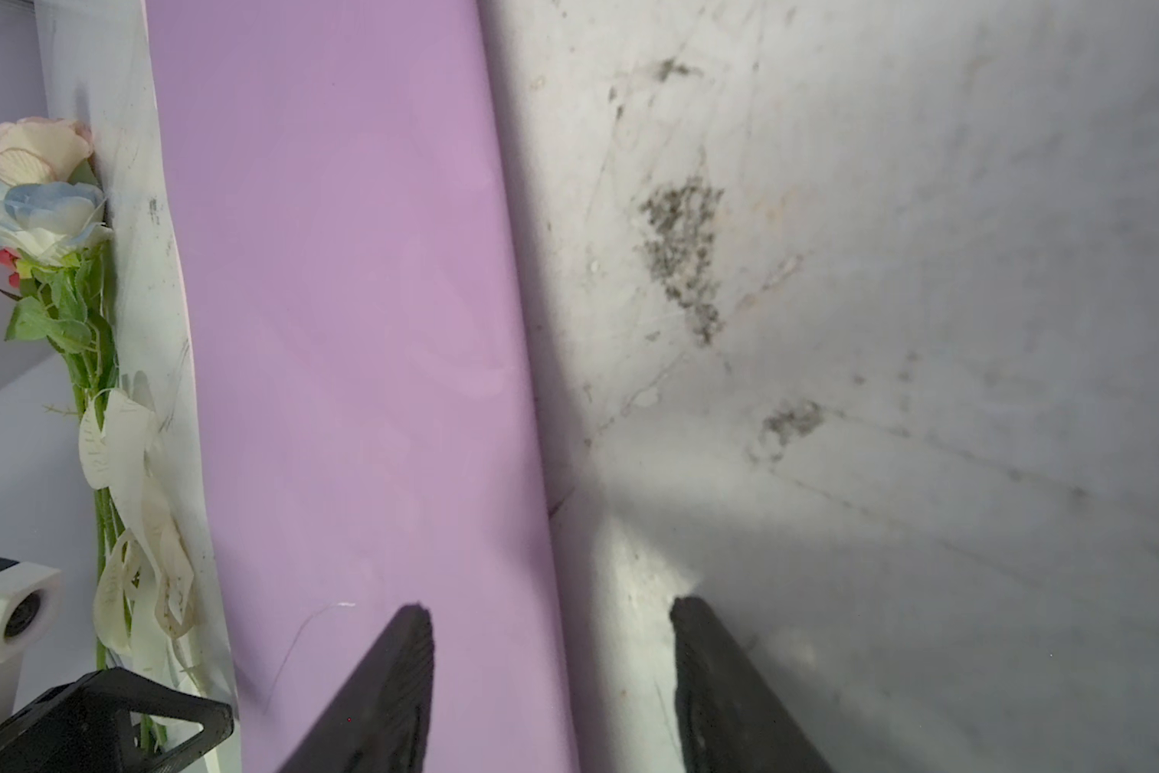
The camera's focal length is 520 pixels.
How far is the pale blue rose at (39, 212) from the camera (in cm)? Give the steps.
True size ≈ 5.4 cm
Opposite edges: (38, 262), (41, 183)
Size in pixels = √((41 - 38)² + (262 - 183)²) = 79 px
Depth = focal length · true size / size in pixels = 520 · 5.4 / 79 = 35.5 cm
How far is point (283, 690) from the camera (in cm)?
22.9
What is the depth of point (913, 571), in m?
0.073
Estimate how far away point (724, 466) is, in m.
0.090
